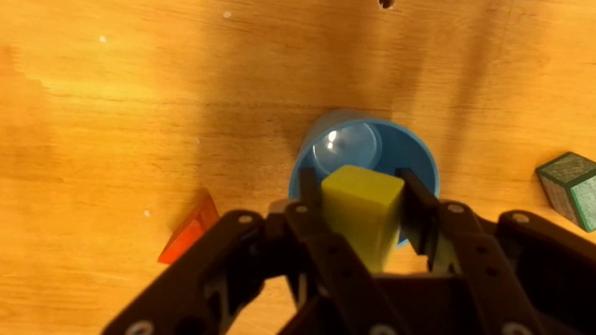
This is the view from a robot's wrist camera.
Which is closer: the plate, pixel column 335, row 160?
Plate not visible.

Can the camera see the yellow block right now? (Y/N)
Y.

